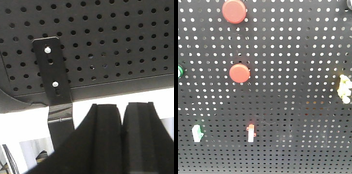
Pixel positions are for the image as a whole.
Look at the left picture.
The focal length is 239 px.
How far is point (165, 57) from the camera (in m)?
0.317
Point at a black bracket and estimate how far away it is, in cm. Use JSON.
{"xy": [53, 73], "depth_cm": 29.5}
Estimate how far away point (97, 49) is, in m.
0.294
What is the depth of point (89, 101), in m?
0.322
